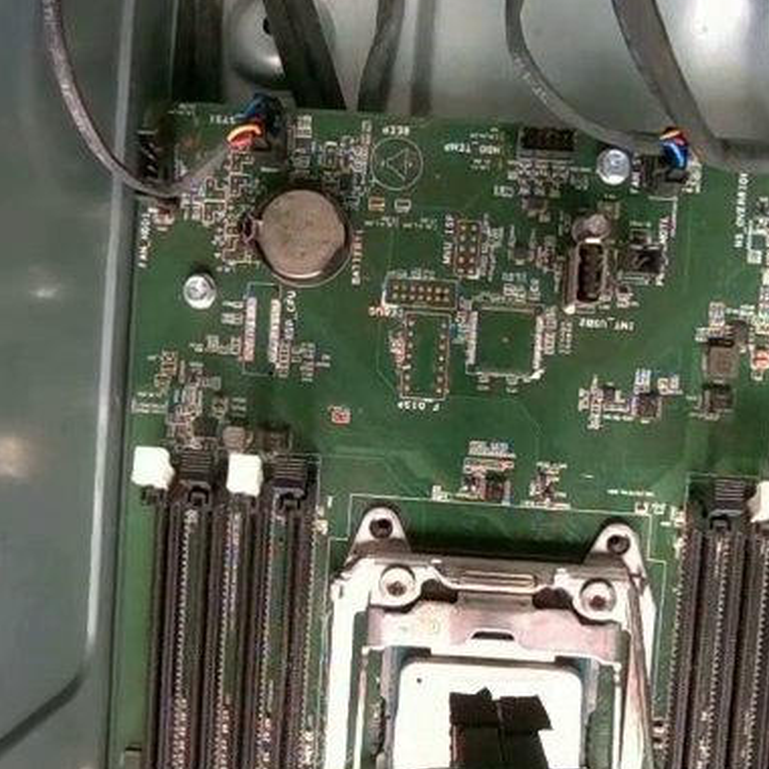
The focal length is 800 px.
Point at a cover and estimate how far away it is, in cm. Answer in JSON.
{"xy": [480, 616], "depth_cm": 18.5}
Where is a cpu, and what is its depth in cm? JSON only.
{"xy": [417, 699], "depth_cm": 18.4}
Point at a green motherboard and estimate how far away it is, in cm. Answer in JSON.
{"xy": [488, 345], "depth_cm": 18.9}
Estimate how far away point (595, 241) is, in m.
0.174
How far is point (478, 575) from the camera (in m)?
0.185
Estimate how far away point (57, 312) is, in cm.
16.2
